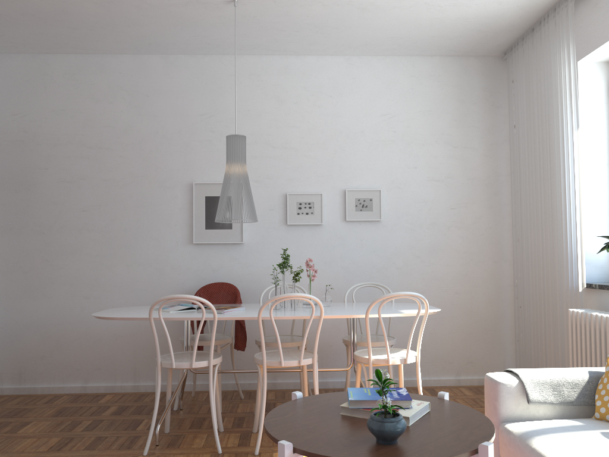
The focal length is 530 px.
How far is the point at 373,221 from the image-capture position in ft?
15.2

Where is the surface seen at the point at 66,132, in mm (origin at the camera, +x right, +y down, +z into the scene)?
(-2049, -908, 4548)

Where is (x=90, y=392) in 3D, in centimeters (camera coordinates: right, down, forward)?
(-180, 131, 445)

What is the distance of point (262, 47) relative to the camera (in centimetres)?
447

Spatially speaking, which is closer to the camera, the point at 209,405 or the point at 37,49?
the point at 209,405

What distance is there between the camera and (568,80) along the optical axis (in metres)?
3.57

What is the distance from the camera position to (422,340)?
15.1 feet

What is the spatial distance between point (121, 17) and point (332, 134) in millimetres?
1903

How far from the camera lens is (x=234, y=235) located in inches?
178

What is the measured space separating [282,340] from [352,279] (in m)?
0.99

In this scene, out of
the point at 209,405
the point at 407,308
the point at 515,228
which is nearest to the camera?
the point at 407,308

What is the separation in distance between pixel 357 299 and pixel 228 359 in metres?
1.22

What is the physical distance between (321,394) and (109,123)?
3.66 metres

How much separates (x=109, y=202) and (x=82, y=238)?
38 cm

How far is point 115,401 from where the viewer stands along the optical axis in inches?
164

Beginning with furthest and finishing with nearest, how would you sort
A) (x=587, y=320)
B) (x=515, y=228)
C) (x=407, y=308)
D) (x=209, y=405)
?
(x=515, y=228) > (x=209, y=405) > (x=407, y=308) > (x=587, y=320)

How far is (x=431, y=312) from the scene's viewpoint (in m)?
3.33

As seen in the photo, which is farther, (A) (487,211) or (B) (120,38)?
(A) (487,211)

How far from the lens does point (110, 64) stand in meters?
4.59

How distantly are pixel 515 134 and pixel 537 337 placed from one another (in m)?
1.67

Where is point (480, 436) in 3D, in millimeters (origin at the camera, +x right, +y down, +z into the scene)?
(435, 490, 1302)

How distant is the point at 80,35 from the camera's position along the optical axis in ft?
13.8

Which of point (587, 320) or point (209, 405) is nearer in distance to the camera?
point (587, 320)
